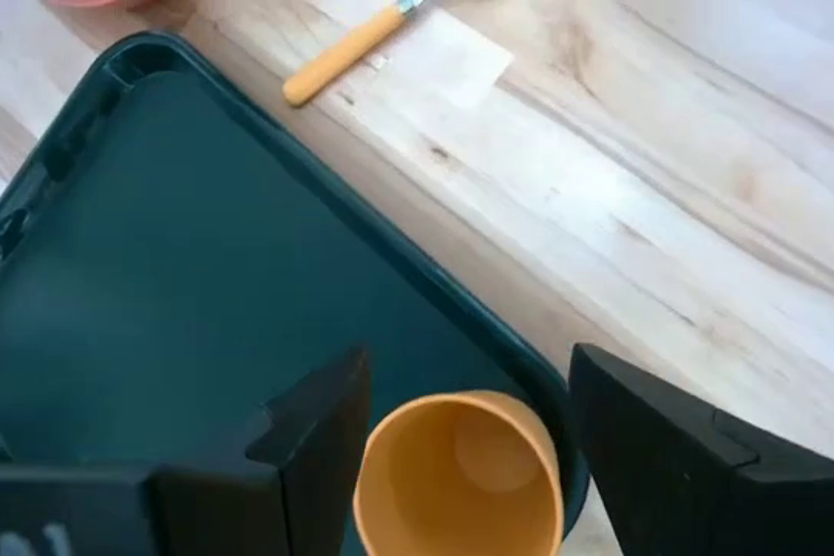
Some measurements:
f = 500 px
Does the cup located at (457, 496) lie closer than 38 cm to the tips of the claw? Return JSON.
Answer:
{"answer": true}
